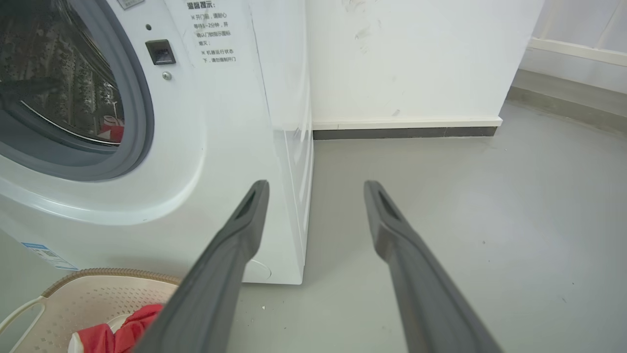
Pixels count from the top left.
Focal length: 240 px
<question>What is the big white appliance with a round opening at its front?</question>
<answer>A front-loading washing machine</answer>
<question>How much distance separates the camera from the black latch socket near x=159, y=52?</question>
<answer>23.0 centimetres</answer>
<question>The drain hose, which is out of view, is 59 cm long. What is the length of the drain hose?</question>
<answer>The drain hose is 59 cm long.</answer>
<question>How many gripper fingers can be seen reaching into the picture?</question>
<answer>There are two gripper fingers.</answer>
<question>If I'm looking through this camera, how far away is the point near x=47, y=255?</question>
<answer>50.4 centimetres</answer>
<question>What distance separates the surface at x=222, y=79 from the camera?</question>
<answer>22.5 centimetres</answer>
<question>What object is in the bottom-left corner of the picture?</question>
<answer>A laundry basket</answer>
